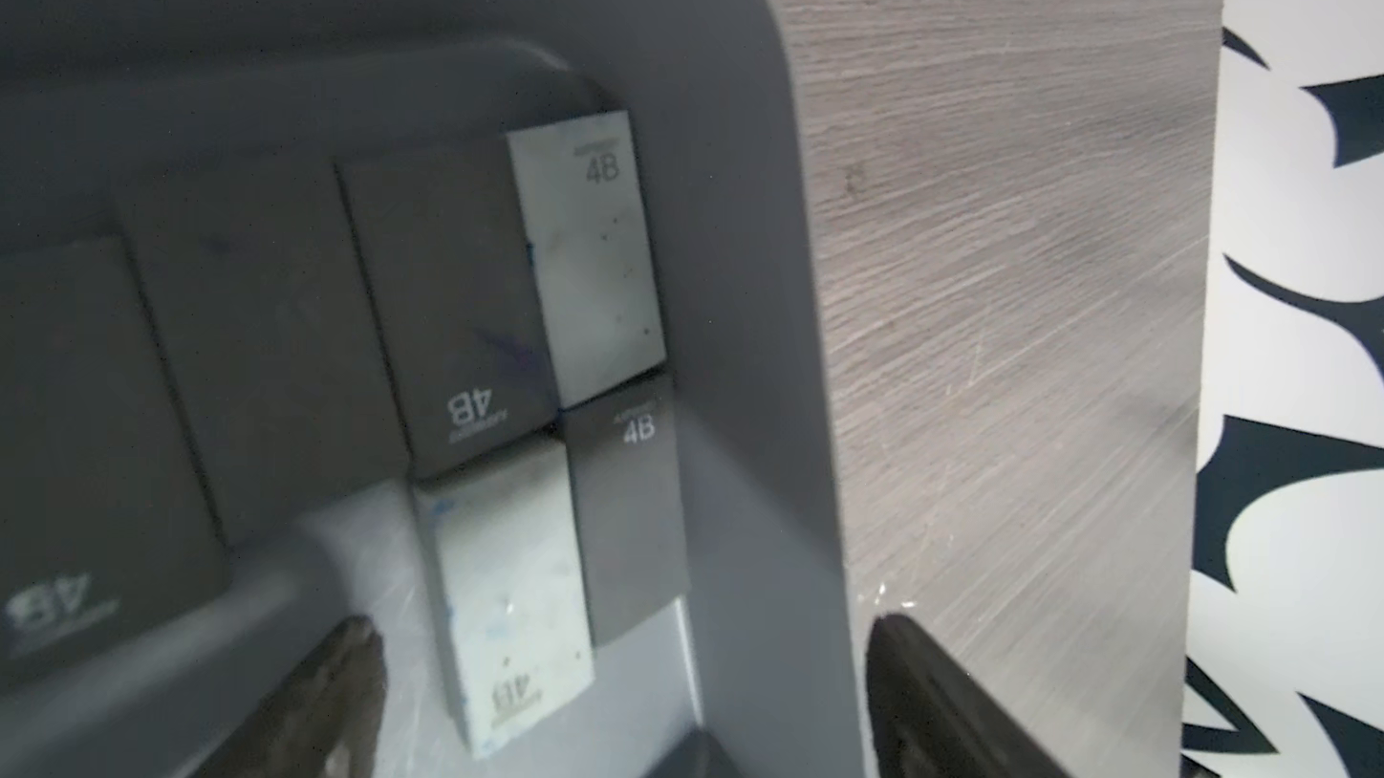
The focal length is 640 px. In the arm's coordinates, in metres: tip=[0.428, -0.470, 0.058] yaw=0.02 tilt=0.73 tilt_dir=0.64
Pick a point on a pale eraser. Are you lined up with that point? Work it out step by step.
Pale eraser: at (513, 615)
Going straight down, the gripper lands at: (559, 609)
Gap right in the picture ≈ -0.008 m
Gap up in the picture ≈ 0.001 m
Picture right, in the arm's axes = (cos(yaw), sin(yaw)) = (cos(0.02), sin(0.02)) = (1.000, 0.020)
Picture up, in the arm's axes = (-sin(yaw), cos(yaw)) = (-0.020, 1.000)
Move = gap right · picture right + gap up · picture up = -0.008 · (1.000, 0.020) + 0.001 · (-0.020, 1.000) = (-0.008, 0.001) m
New position = tip + move = (0.428, -0.470) + (-0.008, 0.001) = (0.420, -0.469) m
Length of the move = √((-0.008)² + 0.001²) = 0.008 m
Lined up (within 0.02 m)? 0.008 < 0.02, so yes
